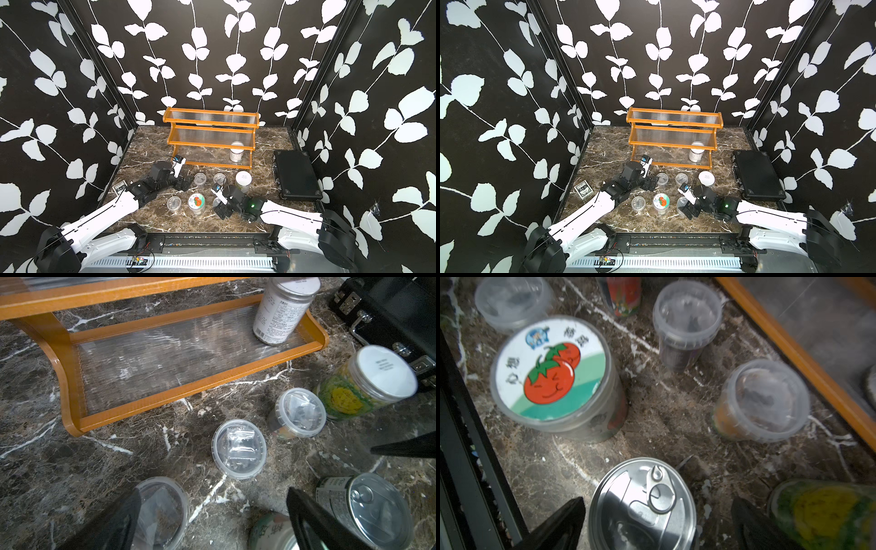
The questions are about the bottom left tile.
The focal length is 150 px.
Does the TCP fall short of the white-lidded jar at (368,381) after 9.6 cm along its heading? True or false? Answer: true
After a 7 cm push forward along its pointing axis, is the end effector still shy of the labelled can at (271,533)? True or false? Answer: false
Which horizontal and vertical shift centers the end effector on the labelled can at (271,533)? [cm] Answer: right: 6.3 cm / down: 10.2 cm
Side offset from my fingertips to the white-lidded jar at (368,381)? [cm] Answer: right: 20.9 cm
